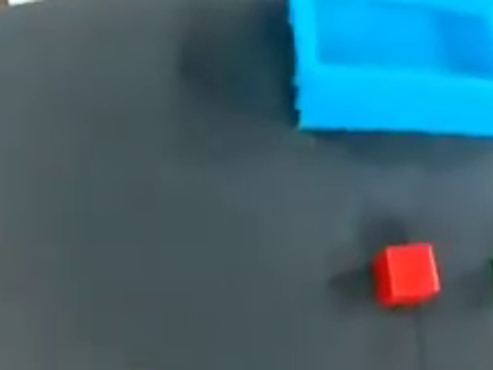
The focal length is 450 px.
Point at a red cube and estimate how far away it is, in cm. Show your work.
Position in the image: (405, 269)
Endpoints: (403, 246), (410, 303)
Apparent size = sqrt((410 - 403)**2 + (303 - 246)**2) = 57 px
Real size ~ 3.5 cm
Distance from the camera = focal length * real size / apparent size = 450 * 3.5 / 57 = 27.6 cm
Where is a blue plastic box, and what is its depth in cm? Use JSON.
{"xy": [417, 37], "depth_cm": 37.8}
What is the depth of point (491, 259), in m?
0.308
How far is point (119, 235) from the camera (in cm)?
26.7
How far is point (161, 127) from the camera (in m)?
0.304
